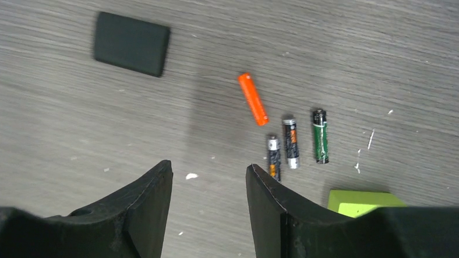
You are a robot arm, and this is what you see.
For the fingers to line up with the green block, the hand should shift 110 mm to the right.
